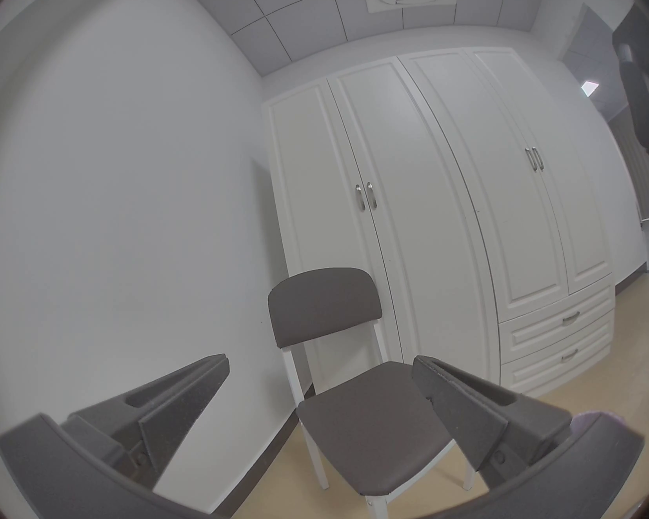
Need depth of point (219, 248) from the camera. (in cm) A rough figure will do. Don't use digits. Seventy-nine centimetres.
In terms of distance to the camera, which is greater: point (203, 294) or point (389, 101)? Point (389, 101).
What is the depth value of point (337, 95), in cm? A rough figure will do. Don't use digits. Eighty-two centimetres.
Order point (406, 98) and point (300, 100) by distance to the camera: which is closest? Point (406, 98).
